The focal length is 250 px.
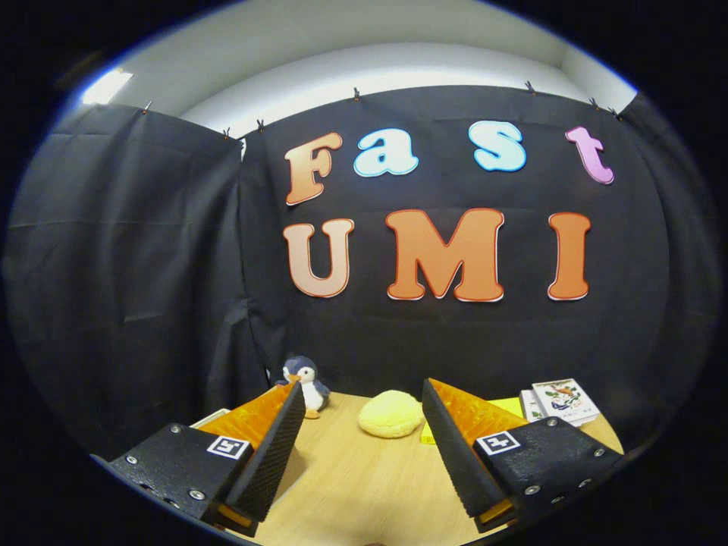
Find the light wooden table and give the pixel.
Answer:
(356,485)

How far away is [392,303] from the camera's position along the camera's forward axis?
2.672 feet

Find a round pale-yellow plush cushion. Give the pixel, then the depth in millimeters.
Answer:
(390, 414), 507 millimeters

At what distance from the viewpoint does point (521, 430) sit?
0.215 ft

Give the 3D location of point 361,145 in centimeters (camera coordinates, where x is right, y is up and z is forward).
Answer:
(-1.1, 56.6, 85.2)

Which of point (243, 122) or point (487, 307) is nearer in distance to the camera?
point (487, 307)

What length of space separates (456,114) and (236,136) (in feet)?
4.281

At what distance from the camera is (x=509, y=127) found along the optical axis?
24.44 inches

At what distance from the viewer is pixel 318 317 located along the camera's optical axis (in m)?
0.946

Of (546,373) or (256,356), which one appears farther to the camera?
(256,356)

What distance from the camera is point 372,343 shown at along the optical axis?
847 millimetres

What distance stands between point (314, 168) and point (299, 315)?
704mm

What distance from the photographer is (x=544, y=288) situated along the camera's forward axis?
24.20 inches

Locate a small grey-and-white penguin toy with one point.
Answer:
[305, 381]

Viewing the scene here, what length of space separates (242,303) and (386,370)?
28.34 inches

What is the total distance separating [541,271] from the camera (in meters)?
0.619

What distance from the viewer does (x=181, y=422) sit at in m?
0.606

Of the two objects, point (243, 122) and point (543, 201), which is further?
point (243, 122)

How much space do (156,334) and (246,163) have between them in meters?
1.034

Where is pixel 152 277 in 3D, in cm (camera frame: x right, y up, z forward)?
(-80.5, -0.7, 69.8)
